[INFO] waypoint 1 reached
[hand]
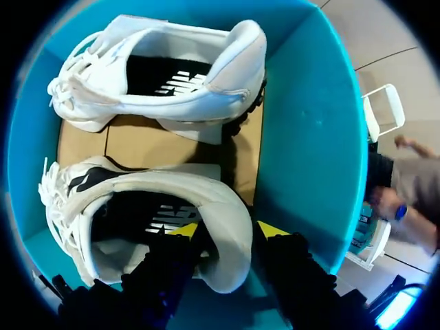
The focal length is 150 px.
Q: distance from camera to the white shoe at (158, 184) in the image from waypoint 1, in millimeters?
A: Somewhere near 82 mm.
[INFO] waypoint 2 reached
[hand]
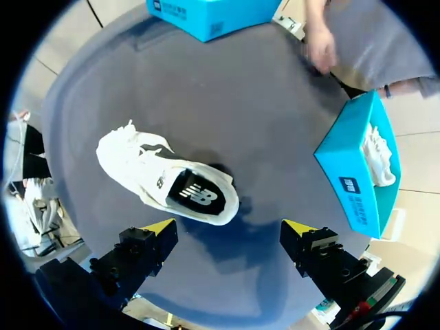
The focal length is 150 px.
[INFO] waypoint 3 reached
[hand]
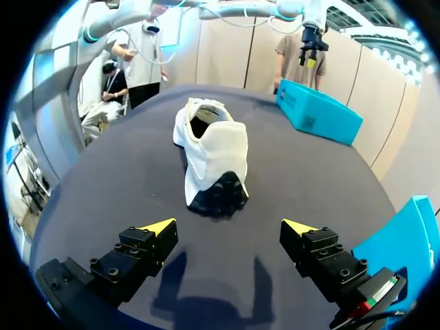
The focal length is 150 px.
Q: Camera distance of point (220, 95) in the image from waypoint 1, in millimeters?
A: Point (220, 95) in the image from waypoint 1 sits about 74 mm away.
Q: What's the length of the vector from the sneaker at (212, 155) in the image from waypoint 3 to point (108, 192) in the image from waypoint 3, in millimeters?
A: Roughly 209 mm in a straight line.
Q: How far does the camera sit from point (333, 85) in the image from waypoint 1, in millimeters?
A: Depth: 64 mm.
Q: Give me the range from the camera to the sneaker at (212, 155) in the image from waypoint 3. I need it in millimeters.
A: It's about 140 mm away.
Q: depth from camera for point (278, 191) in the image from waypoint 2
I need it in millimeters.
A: Point (278, 191) in the image from waypoint 2 sits about 303 mm away.
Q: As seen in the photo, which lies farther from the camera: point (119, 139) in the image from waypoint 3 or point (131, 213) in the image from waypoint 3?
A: Probably point (119, 139) in the image from waypoint 3.
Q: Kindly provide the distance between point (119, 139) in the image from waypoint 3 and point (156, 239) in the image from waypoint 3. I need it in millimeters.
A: Looks like 348 mm.
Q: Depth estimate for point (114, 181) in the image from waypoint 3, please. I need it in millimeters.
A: I'd estimate 205 mm.
